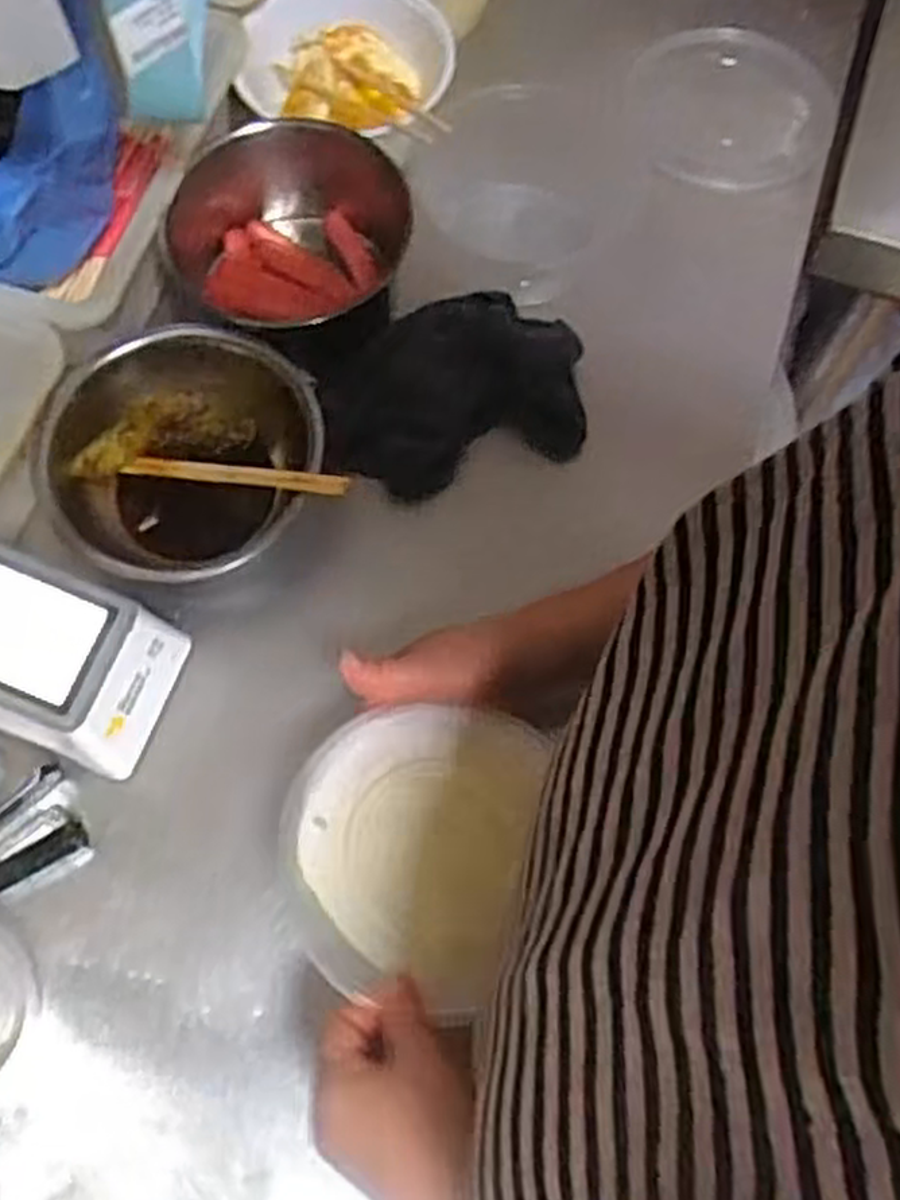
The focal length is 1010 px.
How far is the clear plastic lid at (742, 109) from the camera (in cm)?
82.3
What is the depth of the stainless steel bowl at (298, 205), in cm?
74.4
